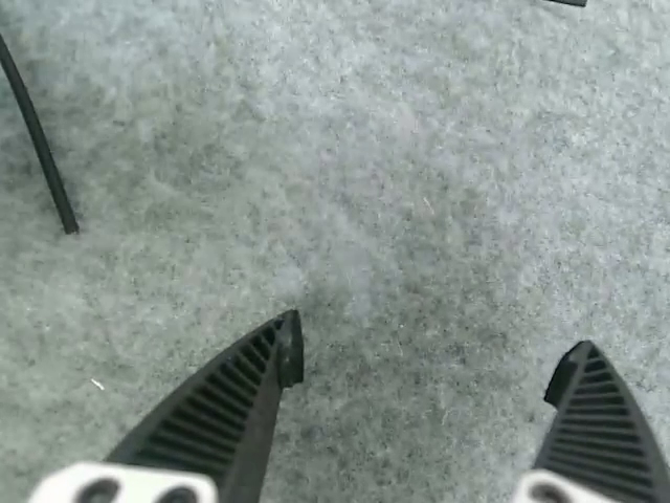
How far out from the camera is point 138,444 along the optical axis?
0.079 metres

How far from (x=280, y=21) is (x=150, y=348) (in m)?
0.124

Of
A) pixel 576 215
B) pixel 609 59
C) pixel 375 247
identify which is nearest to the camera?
pixel 375 247

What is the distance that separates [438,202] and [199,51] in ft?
0.330

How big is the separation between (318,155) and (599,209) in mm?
126

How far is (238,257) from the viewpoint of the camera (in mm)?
152

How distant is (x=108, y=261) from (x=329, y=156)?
8.0 cm

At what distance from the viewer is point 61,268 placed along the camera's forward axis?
0.446ft

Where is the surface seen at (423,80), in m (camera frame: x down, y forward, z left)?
(-0.069, 0.190, -0.032)

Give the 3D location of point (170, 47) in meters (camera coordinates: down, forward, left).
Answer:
(-0.069, 0.160, 0.059)

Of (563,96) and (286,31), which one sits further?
(563,96)

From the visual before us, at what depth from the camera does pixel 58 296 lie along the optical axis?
134mm

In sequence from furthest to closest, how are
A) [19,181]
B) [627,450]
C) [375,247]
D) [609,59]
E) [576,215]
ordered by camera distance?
1. [609,59]
2. [576,215]
3. [375,247]
4. [19,181]
5. [627,450]

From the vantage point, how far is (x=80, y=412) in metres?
0.130

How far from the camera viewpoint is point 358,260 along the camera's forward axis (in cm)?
16.5

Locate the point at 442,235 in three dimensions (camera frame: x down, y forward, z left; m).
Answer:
(-0.006, 0.178, -0.037)

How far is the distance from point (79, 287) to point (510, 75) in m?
0.185

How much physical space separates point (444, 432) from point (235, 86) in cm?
13.9

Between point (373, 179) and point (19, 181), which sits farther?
point (373, 179)

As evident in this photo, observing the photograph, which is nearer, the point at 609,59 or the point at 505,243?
the point at 505,243

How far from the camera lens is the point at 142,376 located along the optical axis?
137mm

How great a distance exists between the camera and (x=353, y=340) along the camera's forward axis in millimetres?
158

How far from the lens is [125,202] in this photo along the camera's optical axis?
0.475ft
